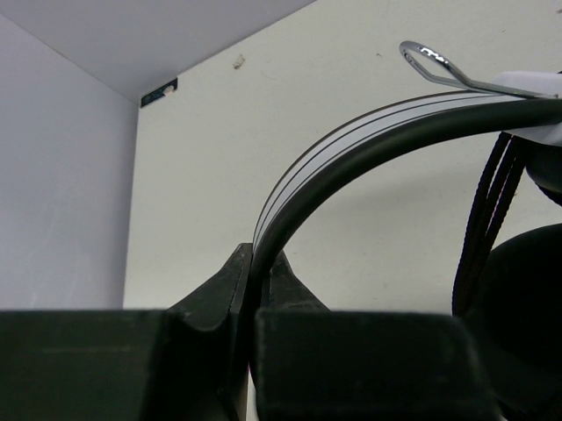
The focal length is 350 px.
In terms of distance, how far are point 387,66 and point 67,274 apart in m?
0.594

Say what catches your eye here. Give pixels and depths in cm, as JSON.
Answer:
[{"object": "ear cup", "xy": [528, 299], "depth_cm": 15.2}]

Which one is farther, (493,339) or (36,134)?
(36,134)

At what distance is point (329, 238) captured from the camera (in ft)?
1.485

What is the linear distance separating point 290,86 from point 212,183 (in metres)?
0.205

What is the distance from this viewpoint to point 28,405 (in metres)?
0.030

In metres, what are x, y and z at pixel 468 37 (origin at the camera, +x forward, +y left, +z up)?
(0.440, -0.250, 0.228)

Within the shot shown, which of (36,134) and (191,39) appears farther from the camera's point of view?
(191,39)

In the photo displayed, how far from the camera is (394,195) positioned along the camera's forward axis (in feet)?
1.402

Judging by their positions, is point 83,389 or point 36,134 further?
point 36,134

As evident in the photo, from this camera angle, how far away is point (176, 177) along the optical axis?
63.2 cm

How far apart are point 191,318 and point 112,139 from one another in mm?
736

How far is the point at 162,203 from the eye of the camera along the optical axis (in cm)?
62.9

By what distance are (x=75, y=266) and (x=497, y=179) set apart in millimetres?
620

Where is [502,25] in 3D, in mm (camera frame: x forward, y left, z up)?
(423, -283, 234)

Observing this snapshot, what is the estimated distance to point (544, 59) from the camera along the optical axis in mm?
388

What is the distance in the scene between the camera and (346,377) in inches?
1.22

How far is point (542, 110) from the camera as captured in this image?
0.295 ft
